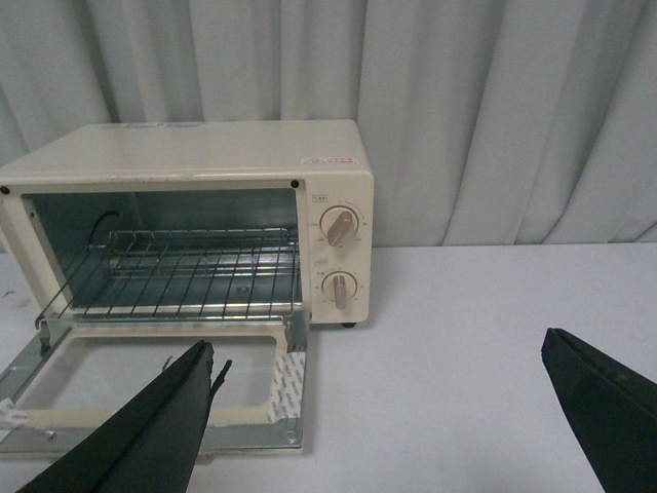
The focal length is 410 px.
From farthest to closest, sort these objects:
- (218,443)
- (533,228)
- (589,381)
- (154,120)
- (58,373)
(533,228), (154,120), (58,373), (218,443), (589,381)

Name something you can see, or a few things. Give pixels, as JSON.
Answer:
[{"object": "oven", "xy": [206, 144]}]

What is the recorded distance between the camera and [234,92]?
0.509 metres

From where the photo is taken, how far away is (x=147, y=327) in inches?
17.38

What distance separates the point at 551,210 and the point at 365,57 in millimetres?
360

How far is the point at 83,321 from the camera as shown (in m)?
0.433

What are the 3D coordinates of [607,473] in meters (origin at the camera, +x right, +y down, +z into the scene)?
(0.056, 0.045, 0.081)

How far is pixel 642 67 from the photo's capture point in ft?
1.575

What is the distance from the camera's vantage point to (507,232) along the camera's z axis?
633 mm

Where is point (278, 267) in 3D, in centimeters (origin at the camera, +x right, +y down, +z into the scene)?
(-6.5, 2.1, 52.4)

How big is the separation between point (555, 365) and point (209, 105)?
1.692 feet

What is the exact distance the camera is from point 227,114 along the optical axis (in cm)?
52.5

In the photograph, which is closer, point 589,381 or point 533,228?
point 589,381

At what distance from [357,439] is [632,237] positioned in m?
0.575

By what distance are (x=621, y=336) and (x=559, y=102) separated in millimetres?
297

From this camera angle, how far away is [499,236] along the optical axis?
0.639 meters

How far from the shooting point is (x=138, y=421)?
0.072 m

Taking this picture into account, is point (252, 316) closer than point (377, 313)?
Yes
